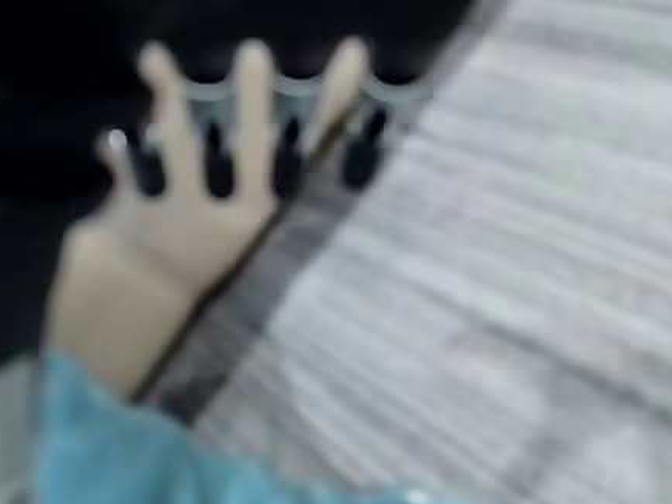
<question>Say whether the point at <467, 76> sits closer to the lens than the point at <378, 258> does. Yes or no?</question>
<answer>No.</answer>
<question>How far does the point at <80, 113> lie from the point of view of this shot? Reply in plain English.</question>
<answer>That's 2.2 in.</answer>
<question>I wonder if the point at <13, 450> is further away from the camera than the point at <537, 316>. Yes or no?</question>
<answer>No.</answer>
